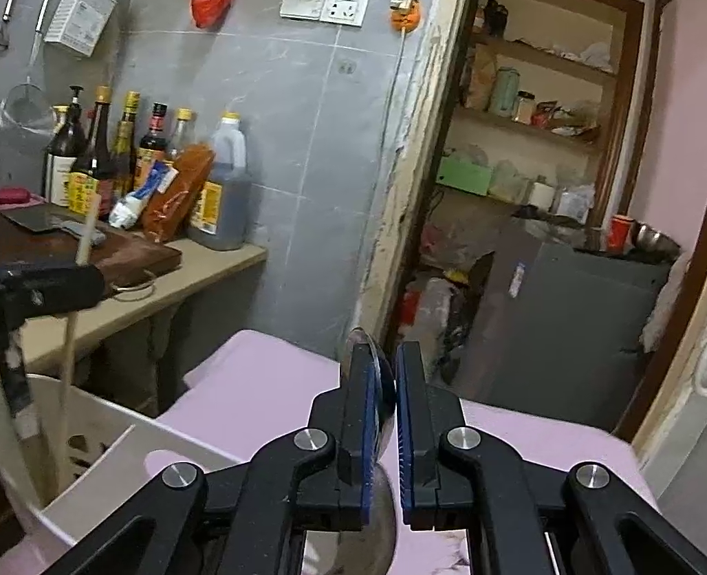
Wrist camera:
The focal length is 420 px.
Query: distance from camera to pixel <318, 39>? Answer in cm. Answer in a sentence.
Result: The distance between the lens and pixel <318, 39> is 69.6 cm.
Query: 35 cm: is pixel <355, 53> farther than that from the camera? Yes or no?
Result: Yes
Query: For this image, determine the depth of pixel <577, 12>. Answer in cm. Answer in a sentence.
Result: Along the camera's viewing axis, pixel <577, 12> is 160.0 cm out.
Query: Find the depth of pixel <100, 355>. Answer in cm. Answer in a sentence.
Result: The camera sees pixel <100, 355> at a depth of 83.4 cm.
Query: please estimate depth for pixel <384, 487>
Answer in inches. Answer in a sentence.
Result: From the lens, pixel <384, 487> is about 4.6 in away.
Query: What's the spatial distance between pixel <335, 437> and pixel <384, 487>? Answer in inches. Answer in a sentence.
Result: Pixel <335, 437> and pixel <384, 487> sit about 1.7 in from each other.
